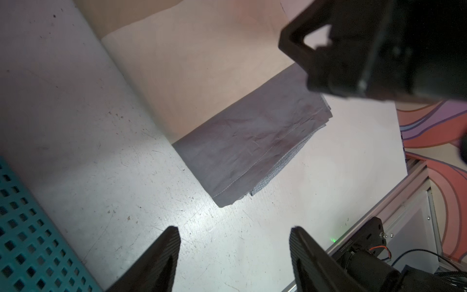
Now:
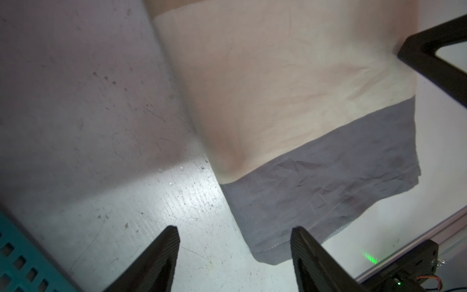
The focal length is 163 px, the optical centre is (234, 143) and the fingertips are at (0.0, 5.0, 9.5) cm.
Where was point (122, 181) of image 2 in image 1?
[126, 183]
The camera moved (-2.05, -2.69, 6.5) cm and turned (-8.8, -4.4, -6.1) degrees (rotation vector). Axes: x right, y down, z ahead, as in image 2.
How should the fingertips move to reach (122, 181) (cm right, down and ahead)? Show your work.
Same point in image 1: (126, 183)
Lens distortion: small
Without the rotation = (126, 183) rotated by (8.8, 4.4, 6.1) degrees = (143, 146)
Shift in y = 146 - 181 = -35 px
Pixels from centre = 146 - 143 = 3 px
Depth = (focal length × move down - pixels from centre × move ahead) / shift = (163 × (-2.69) - 3 × 6.5) / (-35) = (-438.47 - 19.5) / (-35) = -457.97 / (-35) = 13.1 cm
Right of the camera ≈ -8.9 cm
Down from the camera ≈ 2.9 cm
From the fingertips = (right, down, depth) - fingertips = (-8.9, 2.9, 13.1) - (0.0, 5.0, 9.5) = (-8.9, -2.1, 3.6) cm
Between the fingers? no
